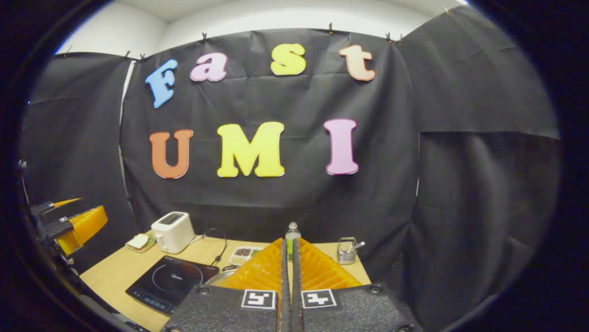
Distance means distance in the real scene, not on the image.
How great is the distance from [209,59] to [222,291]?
124.6cm

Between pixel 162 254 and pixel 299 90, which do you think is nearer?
pixel 162 254

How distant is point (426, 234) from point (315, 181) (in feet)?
2.365

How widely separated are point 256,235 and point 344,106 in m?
0.932

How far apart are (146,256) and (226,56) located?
4.276 feet

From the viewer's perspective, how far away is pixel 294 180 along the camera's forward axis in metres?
0.931

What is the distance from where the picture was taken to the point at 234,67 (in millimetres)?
883

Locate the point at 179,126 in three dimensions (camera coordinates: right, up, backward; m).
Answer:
(-0.652, 0.258, -0.874)

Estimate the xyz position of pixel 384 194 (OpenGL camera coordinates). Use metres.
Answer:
(0.497, -0.177, -0.911)

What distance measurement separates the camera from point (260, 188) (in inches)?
36.53

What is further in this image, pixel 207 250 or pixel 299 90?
pixel 299 90

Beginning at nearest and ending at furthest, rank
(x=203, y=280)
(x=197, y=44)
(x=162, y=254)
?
(x=203, y=280) < (x=162, y=254) < (x=197, y=44)

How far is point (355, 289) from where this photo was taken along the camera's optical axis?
6.4 cm

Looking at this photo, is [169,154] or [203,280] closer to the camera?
[203,280]

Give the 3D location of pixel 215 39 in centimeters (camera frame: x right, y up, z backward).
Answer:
(-50.8, 96.2, -84.4)

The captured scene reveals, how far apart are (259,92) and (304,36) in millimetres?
537

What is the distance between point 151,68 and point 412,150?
1.806m

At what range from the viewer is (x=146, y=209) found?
2.895ft

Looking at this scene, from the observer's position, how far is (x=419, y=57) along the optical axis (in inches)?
27.07

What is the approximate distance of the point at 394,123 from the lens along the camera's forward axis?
87.4 centimetres

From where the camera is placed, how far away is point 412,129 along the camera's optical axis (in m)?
0.863

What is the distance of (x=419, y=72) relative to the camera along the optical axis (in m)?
0.734

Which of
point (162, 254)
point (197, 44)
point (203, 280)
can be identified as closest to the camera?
point (203, 280)
